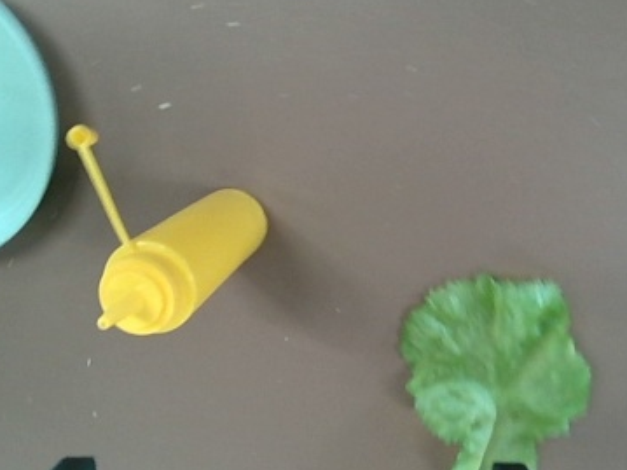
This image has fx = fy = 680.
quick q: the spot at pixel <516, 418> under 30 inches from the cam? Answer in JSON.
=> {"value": true}
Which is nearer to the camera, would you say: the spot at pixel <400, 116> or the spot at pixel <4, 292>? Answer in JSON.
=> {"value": "spot at pixel <400, 116>"}
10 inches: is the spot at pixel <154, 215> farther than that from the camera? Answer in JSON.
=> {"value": true}
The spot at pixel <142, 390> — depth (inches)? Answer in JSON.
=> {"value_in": 20.1}
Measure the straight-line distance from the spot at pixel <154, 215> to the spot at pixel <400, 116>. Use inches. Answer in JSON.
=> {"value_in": 7.2}
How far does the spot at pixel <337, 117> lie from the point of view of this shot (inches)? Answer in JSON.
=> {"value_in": 16.9}
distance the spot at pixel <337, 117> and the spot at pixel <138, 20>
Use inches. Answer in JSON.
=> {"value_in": 5.7}
